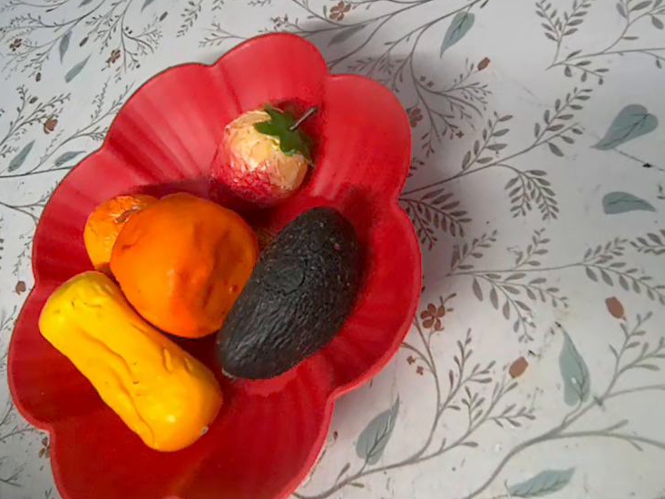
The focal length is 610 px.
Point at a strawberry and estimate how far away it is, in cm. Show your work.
Pixel: (263, 161)
Opposite edges: (217, 152), (312, 159)
Size in the image = sqrt((312 - 217)^2 + (159 - 152)^2) = 95 px
Physical size ≈ 5.4 cm
Distance from the camera = focal length * physical size / size in the image = 610 * 5.4 / 95 = 34.7 cm
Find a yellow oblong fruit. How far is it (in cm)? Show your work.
Pixel: (154, 384)
Opposite edges: (58, 288), (203, 433)
Size in the image = sqrt((203 - 58)^2 + (433 - 288)^2) = 205 px
Physical size ≈ 11.0 cm
Distance from the camera = focal length * physical size / size in the image = 610 * 11.0 / 205 = 32.7 cm
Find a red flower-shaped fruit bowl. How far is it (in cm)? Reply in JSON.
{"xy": [239, 471], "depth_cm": 28.5}
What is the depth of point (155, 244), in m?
0.307
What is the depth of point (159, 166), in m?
0.401
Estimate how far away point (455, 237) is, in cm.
32.1
